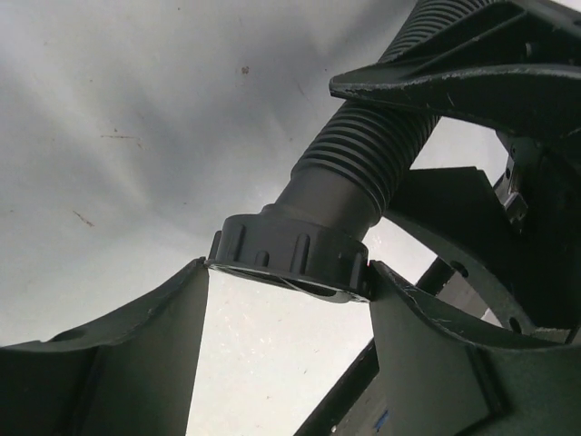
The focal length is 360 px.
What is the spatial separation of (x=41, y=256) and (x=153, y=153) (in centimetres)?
6.3

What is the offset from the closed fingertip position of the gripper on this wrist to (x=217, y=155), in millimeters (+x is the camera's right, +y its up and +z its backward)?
(-38, 51, -34)

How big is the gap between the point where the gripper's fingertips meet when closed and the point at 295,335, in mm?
121

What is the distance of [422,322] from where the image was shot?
88 mm

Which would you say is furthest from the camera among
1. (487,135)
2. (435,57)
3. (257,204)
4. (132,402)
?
(487,135)

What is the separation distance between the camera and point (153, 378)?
8.5 cm

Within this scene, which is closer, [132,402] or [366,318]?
[132,402]

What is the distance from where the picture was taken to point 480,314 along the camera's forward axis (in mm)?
443

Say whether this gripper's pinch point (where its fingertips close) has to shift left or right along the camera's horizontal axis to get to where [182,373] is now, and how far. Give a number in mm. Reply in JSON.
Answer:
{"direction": "left", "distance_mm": 33}

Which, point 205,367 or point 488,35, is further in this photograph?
point 205,367

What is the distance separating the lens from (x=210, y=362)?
0.213 meters

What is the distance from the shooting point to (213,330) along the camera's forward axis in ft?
0.683

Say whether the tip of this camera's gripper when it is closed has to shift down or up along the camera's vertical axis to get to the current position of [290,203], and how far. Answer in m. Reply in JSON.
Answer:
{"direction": "up", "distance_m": 0.024}

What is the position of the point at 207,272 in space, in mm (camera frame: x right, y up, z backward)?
(-34, -20, -139)

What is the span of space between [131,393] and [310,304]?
0.189m

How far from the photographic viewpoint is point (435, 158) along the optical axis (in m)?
0.304

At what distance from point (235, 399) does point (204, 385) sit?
30 millimetres

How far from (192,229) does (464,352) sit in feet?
0.481

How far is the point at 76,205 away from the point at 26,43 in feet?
0.203

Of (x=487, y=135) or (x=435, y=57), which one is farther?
(x=487, y=135)

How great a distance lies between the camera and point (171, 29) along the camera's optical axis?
15.4 centimetres

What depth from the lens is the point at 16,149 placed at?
132 mm

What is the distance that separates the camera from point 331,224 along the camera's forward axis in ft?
0.397

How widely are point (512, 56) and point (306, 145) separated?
12.3 centimetres

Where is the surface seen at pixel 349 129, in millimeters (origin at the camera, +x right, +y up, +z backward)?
(20, 34, -130)

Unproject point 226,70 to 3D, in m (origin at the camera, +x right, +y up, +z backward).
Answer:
(-0.034, 0.074, -0.175)

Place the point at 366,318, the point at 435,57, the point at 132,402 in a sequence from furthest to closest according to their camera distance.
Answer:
the point at 366,318
the point at 435,57
the point at 132,402
